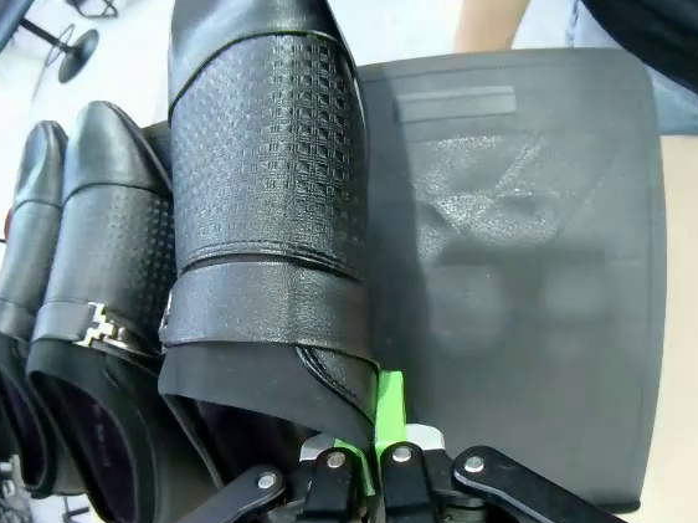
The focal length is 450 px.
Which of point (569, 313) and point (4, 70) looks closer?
point (569, 313)

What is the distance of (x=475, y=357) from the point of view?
21.9 cm

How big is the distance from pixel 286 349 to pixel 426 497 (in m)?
0.049

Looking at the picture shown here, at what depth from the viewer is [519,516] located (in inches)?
3.29

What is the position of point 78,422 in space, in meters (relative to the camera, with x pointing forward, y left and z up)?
(0.203, 0.147, -0.085)

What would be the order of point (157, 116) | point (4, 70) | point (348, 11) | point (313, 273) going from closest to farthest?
1. point (313, 273)
2. point (348, 11)
3. point (157, 116)
4. point (4, 70)

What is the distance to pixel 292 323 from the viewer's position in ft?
0.370

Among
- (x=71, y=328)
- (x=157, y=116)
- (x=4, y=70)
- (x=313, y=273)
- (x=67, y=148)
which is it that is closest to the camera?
(x=313, y=273)

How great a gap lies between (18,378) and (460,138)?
0.931ft

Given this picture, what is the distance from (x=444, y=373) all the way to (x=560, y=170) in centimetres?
11.7

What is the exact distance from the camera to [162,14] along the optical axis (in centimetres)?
190.5

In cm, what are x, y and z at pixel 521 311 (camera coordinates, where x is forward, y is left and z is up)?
(21.0, -8.4, -2.4)

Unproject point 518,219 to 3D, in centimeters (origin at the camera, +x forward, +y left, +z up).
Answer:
(20.6, -8.1, 2.1)

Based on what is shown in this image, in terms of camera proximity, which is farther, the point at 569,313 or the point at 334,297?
the point at 569,313

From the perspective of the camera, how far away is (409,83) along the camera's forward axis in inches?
8.61

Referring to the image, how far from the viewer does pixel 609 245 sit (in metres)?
0.192

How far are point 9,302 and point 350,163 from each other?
0.803ft

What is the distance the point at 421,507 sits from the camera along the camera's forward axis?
8.5 centimetres

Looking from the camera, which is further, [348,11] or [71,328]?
[348,11]

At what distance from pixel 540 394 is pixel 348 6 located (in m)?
1.534

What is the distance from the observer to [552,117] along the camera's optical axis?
0.643ft

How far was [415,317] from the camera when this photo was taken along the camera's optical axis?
227 millimetres

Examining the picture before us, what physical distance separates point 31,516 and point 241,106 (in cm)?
262.5
